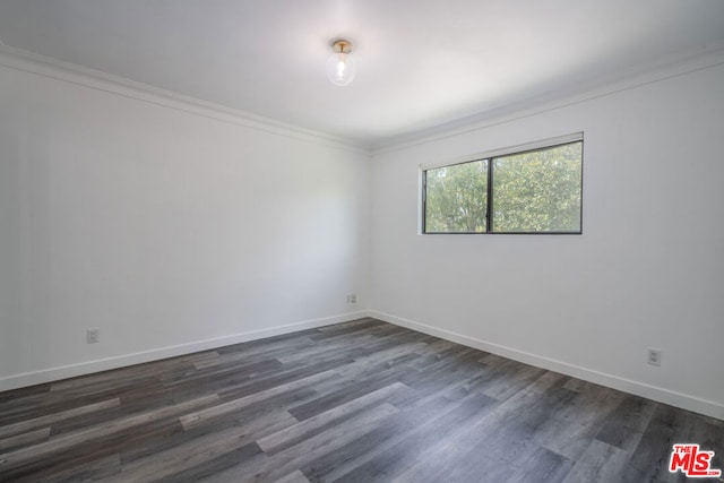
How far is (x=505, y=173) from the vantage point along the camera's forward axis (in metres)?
3.36

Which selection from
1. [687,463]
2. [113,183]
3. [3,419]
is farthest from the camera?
[113,183]

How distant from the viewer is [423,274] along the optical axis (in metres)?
4.09

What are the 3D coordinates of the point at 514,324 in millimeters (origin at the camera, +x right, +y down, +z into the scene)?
(1523, 826, 3191)

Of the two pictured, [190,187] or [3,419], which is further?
[190,187]

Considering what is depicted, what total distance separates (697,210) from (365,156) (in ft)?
11.7

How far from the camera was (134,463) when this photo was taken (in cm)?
167

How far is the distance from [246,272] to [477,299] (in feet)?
8.50

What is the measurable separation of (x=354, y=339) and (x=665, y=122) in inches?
133

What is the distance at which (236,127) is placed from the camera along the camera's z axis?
3471mm

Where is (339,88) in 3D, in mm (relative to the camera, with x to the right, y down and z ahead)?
(-200, -1384, 2891)

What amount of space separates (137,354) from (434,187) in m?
3.66

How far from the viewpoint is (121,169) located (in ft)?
9.30

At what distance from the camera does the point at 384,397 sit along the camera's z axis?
7.83 feet

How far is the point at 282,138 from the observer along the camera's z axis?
385cm

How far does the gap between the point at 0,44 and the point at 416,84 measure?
10.3 feet

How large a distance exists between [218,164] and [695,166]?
4018mm

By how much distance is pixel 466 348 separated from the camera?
347 centimetres

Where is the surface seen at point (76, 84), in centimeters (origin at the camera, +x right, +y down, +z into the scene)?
(-237, -130, 264)

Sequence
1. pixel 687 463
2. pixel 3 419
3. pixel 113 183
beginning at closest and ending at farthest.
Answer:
1. pixel 687 463
2. pixel 3 419
3. pixel 113 183

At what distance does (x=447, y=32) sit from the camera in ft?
6.81

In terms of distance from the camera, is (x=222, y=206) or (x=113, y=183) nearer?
(x=113, y=183)

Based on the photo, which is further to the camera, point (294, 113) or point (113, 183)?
point (294, 113)
